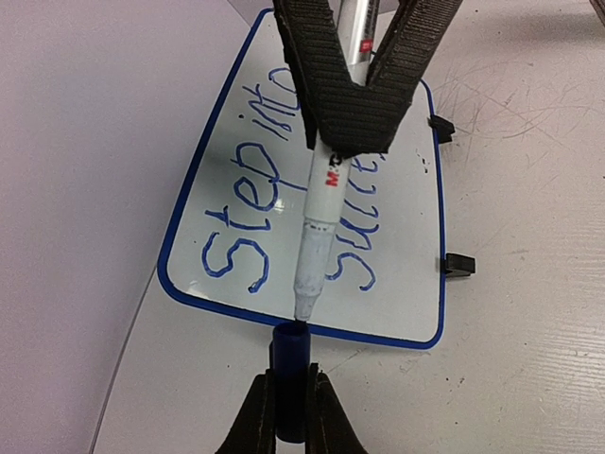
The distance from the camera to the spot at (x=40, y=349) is 419 mm.
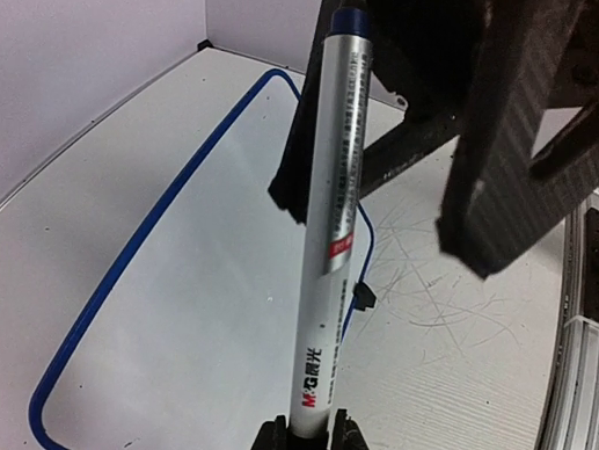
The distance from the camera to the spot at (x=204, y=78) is 640 mm.
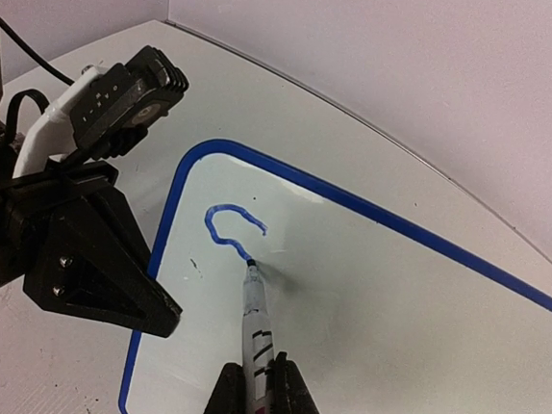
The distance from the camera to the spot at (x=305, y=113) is 498 mm.
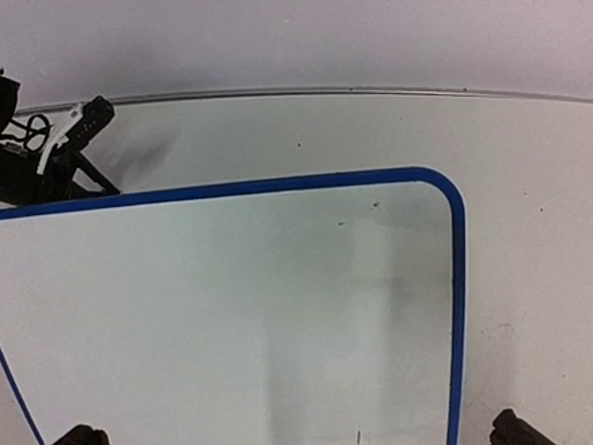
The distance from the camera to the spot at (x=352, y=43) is 558 mm.
